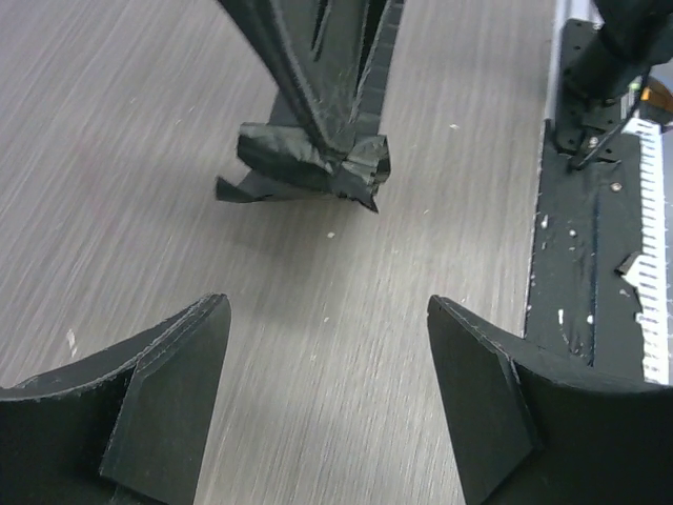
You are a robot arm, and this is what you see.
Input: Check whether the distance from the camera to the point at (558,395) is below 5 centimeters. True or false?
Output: false
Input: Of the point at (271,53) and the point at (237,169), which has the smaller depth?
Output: point at (271,53)
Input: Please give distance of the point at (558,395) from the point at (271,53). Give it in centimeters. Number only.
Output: 14.2
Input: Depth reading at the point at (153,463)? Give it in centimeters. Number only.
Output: 8.7
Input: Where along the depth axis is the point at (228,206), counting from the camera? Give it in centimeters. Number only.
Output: 39.6
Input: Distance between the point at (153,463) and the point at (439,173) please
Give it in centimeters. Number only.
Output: 38.7
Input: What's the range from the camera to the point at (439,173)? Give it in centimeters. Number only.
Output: 42.2
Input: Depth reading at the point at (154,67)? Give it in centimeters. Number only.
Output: 45.4
